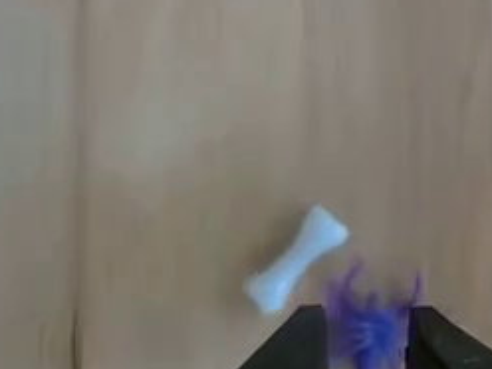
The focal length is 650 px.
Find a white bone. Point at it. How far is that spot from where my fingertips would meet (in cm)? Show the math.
Where the fingertips would meet: pixel (379, 345), depth ≈ 10.9 cm
White bone: pixel (298, 260), depth ≈ 13.9 cm
Ahead = object depth − fingertip depth = 13.9 − 10.9 = 3.0 cm
Right of the fingertips ≈ -1.4 cm
Down from the fingertips ≈ -1.3 cm
Total distance = √(ahead² + right² + down²) = √(3.0² + (-1.4)² + (-1.3)²) = 3.6 cm
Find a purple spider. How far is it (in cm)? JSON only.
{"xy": [371, 328], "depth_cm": 14.3}
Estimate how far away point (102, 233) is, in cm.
13.5
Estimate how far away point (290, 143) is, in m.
0.140
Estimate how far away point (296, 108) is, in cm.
14.0
